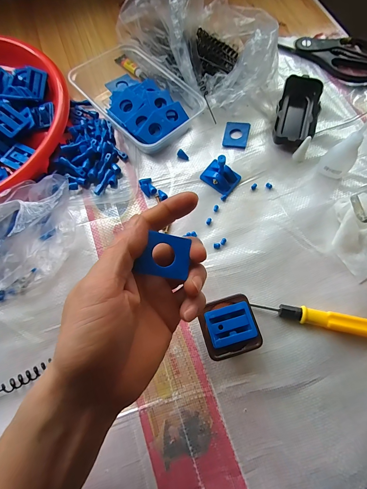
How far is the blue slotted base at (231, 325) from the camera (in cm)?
25.8
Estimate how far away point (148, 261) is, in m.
0.191
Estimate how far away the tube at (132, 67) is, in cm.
40.4
